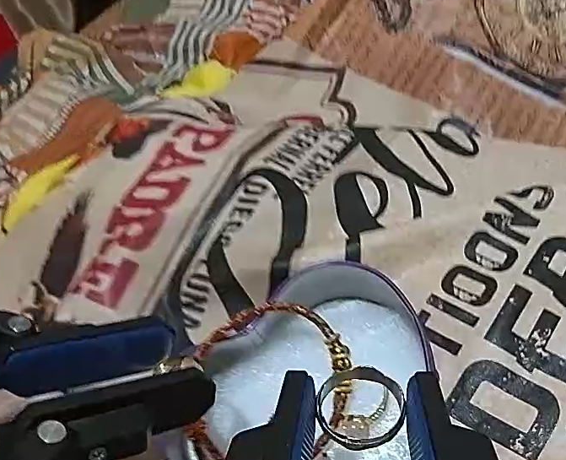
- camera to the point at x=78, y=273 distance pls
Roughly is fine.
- About 10 in.
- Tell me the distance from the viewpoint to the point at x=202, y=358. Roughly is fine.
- About 7 in.
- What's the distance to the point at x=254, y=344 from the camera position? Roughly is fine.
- About 8 in.
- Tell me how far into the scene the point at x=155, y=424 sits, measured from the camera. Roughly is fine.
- About 5 in.
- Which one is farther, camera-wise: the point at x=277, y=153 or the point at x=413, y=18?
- The point at x=413, y=18.
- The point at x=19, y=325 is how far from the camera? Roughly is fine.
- About 5 in.
